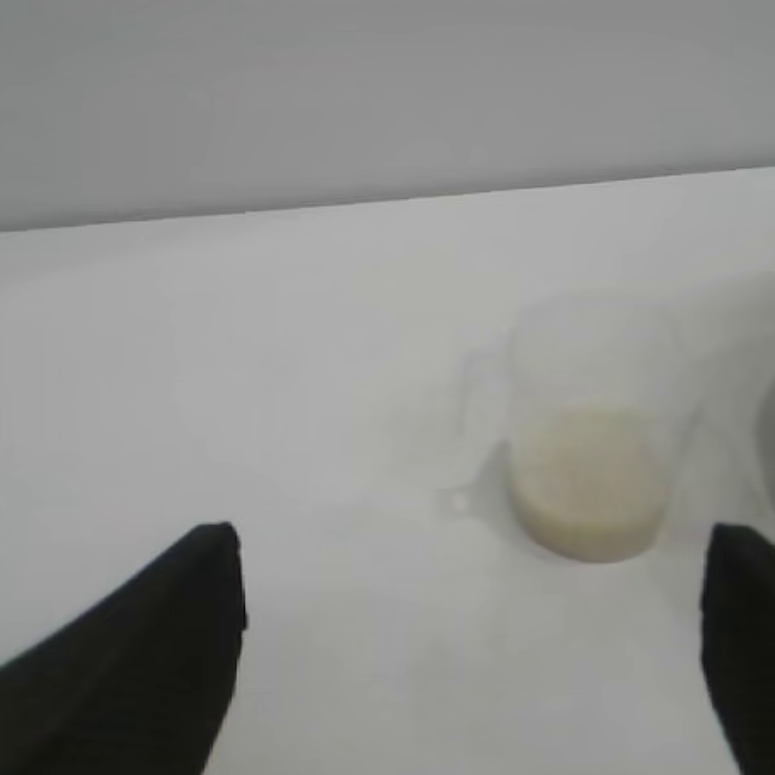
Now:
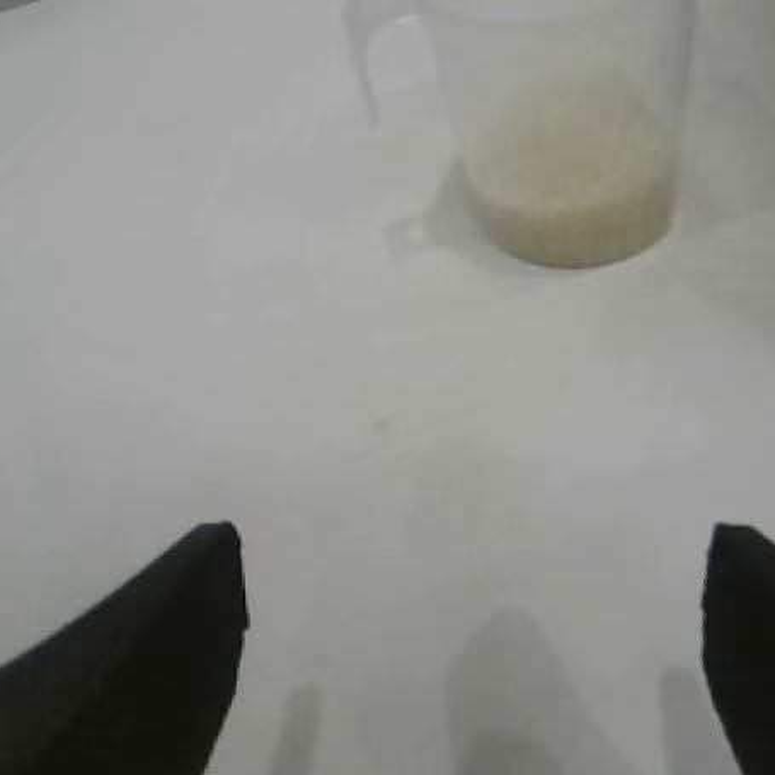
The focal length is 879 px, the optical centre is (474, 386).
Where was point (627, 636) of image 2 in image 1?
out of view
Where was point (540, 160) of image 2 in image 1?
[568, 484]
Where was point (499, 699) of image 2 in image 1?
out of view
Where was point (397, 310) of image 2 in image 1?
[436, 568]
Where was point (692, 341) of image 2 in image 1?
[661, 641]
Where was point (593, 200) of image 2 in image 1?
[601, 518]
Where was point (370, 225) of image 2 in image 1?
[422, 488]
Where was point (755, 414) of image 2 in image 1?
[701, 713]
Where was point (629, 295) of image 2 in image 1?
[617, 591]
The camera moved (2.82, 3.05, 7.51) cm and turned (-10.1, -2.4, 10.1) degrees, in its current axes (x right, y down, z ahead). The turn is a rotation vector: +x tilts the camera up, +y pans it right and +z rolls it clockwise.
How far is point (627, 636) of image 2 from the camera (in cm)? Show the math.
In image 1: out of view, so can't triangulate
Estimated depth ≈ 17.9 cm
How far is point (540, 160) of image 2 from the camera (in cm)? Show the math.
In image 1: (568, 484)
Lens distortion: small
Without the rotation = (568, 484) rotated by (10.1, 2.4, -10.1) degrees = (607, 308)
Shift in y = 308 - 160 = 148 px
Pixels from centre = 308 - 386 = -78 px
Depth = (focal length × move down - pixels from centre × move ahead) / shift = (879 × 3.05 - (-78) × 7.51) / 148 = (2680.95 - (-585.78)) / 148 = 3266.73 / 148 = 22.1 cm
